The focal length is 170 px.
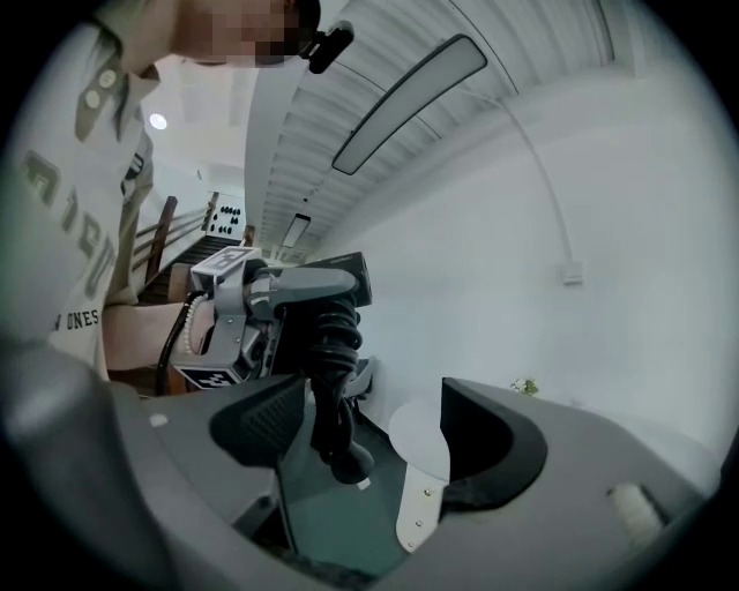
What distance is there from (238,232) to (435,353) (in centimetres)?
671.5

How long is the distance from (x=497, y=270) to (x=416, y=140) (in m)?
1.248

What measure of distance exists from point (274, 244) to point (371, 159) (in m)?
2.667

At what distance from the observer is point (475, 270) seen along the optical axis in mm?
880

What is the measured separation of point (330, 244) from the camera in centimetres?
271.1

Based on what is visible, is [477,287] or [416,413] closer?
[416,413]

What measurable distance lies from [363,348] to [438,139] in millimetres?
1996

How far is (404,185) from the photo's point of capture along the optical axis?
1.404m

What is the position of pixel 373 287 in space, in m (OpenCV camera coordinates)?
(0.022, -0.025, 1.629)

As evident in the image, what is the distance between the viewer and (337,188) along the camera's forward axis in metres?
1.842

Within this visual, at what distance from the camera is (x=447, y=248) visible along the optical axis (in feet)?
3.397

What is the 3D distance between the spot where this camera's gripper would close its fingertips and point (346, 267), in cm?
13.3

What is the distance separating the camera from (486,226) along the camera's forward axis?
83.1 cm

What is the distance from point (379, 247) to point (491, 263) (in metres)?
1.022

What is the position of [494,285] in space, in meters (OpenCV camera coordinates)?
(0.633, -0.025, 0.785)

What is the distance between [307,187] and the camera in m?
1.798

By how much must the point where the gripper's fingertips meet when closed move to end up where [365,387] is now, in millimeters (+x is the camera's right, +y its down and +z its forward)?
(-38, 707, 1159)

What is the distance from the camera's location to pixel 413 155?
1326 mm

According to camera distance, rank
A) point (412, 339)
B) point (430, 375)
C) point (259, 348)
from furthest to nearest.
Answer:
point (412, 339) → point (430, 375) → point (259, 348)

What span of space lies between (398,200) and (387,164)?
0.420 metres

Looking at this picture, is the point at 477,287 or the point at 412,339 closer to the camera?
the point at 477,287

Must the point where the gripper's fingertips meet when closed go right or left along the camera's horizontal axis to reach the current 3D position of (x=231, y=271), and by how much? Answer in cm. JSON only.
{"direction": "left", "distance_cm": 13.1}

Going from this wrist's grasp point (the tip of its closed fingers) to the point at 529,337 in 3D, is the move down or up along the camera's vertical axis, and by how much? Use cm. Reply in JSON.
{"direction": "down", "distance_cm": 16.2}

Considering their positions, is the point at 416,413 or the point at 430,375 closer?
the point at 416,413

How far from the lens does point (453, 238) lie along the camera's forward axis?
1.005 metres

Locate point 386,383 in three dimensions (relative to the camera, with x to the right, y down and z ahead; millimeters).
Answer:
(125, 775, 1343)

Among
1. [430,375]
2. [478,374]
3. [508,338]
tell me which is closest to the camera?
[508,338]
